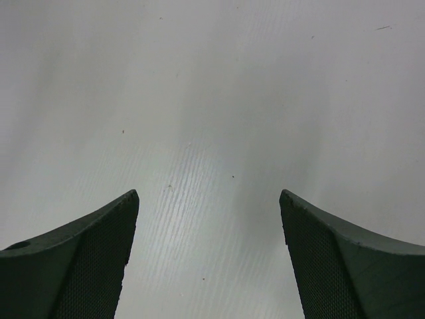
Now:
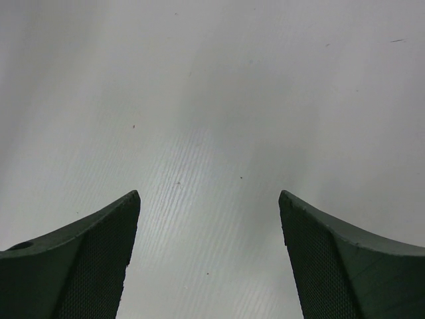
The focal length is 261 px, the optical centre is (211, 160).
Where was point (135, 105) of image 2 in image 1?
[125, 109]
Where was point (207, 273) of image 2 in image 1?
[202, 279]
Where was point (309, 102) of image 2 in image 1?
[300, 96]
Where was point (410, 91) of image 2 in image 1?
[403, 78]
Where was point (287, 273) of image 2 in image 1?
[285, 276]
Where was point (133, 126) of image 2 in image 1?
[123, 131]
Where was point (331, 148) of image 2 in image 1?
[325, 142]
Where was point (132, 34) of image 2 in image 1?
[120, 40]
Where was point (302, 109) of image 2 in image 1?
[292, 104]
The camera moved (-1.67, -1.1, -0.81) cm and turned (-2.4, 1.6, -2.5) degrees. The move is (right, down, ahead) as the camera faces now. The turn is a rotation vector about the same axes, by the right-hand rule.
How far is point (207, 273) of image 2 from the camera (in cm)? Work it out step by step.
Same point in image 1: (202, 279)
Lens distortion: small
Without the rotation = (202, 279) rotated by (2.4, -1.6, 2.5) degrees = (190, 266)
Shift in x = 190 - 207 = -17 px
Pixels from centre = 190 - 211 = -21 px
Depth = (focal length · move right - pixels from centre · move ahead) / shift = (261 · (-1.67) - (-21) · (-0.81)) / (-17) = (-435.87 - 17.01) / (-17) = -452.88 / (-17) = 26.6 cm
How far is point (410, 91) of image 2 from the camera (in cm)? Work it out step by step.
Same point in image 1: (403, 78)
Lens distortion: small
Without the rotation = (403, 78) rotated by (2.4, -1.6, 2.5) degrees = (398, 76)
Shift in y = 76 - 91 = -15 px
Pixels from centre = 76 - 160 = -84 px
Depth = (focal length · move down - pixels from centre · move ahead) / shift = (261 · (-1.1) - (-84) · (-0.81)) / (-15) = (-287.1 - 68.04) / (-15) = -355.14 / (-15) = 23.7 cm
